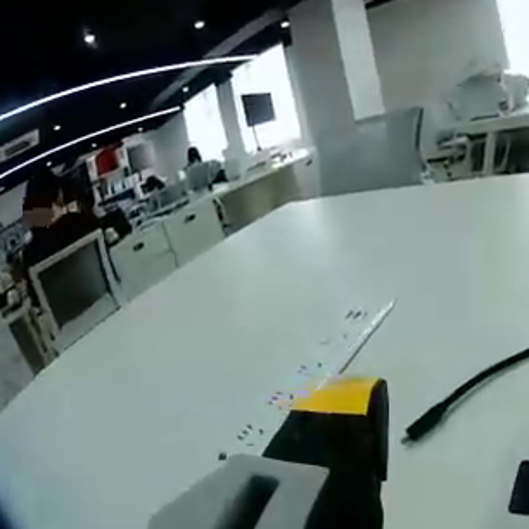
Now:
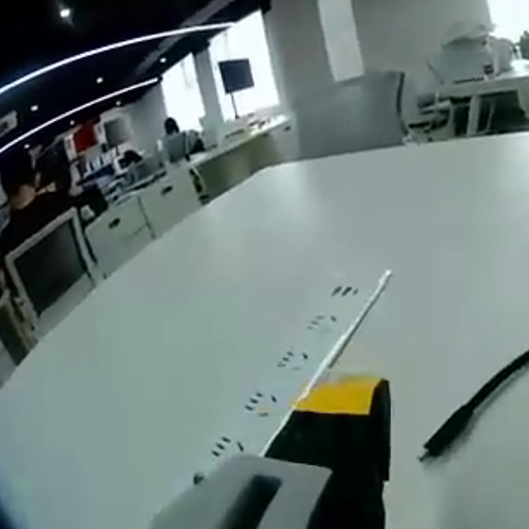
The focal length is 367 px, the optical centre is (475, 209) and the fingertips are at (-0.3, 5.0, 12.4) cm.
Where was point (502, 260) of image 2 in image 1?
[493, 288]
